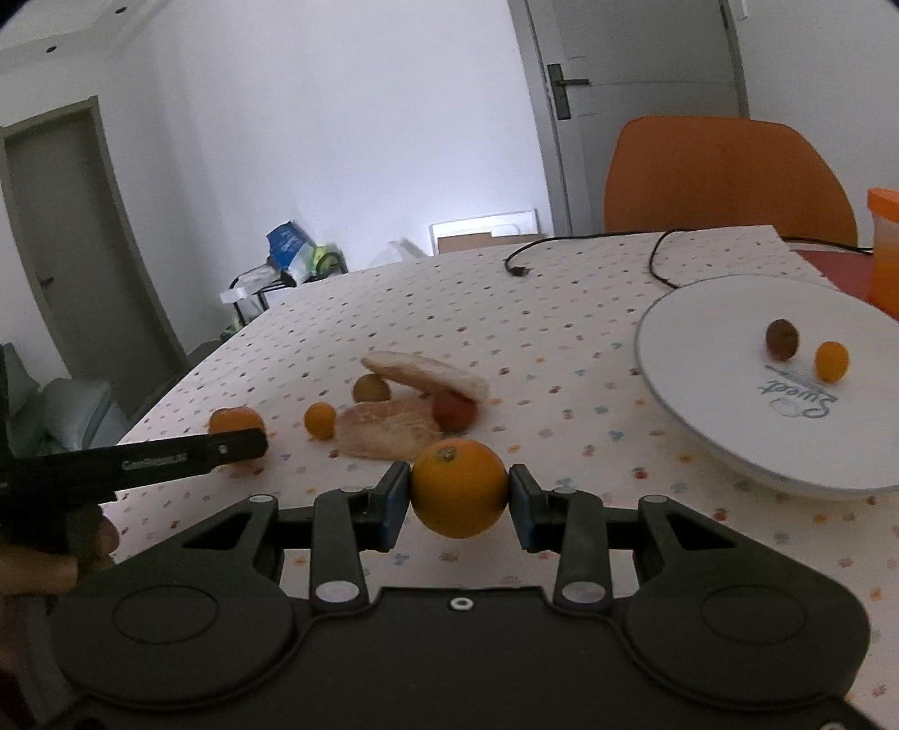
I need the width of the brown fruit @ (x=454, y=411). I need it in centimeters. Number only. 2.5
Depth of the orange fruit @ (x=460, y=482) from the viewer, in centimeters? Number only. 11.9
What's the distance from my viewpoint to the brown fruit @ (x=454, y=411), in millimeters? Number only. 238
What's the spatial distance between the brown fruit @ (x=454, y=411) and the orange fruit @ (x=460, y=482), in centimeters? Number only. 11.9
